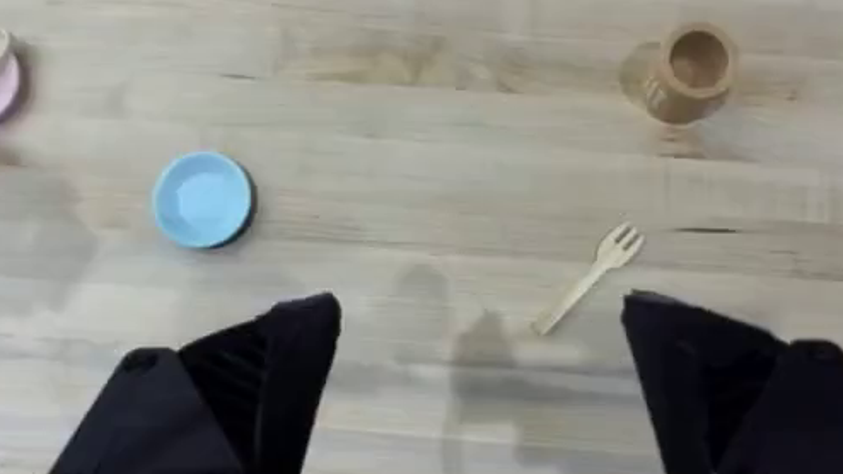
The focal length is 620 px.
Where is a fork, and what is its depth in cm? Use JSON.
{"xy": [587, 282], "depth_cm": 49.3}
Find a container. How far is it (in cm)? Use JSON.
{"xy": [685, 72], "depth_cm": 48.8}
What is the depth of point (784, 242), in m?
0.496
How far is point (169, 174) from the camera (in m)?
0.505
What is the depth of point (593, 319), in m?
0.494
